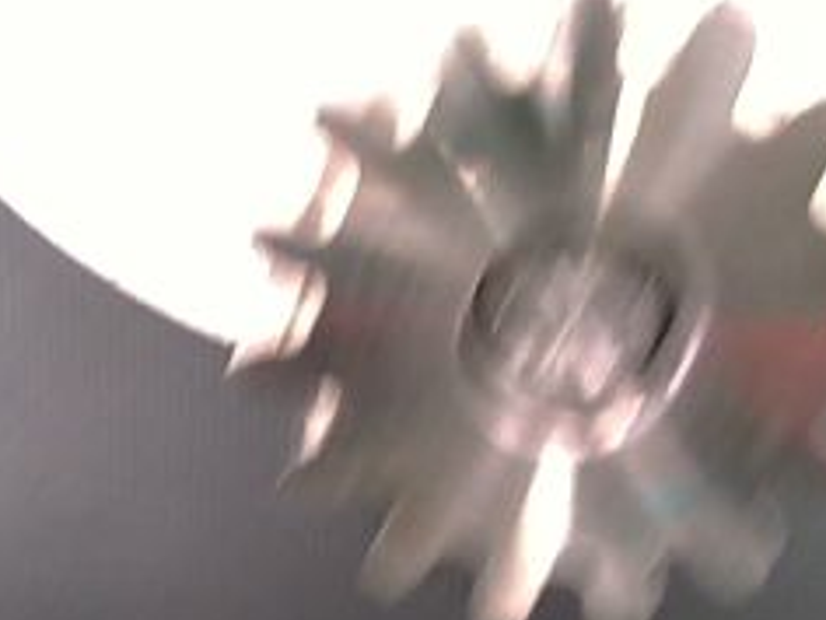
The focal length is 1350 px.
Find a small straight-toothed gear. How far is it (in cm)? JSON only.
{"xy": [579, 373], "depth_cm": 10.3}
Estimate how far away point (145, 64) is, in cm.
12.1
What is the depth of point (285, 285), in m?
0.111
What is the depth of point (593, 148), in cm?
9.7
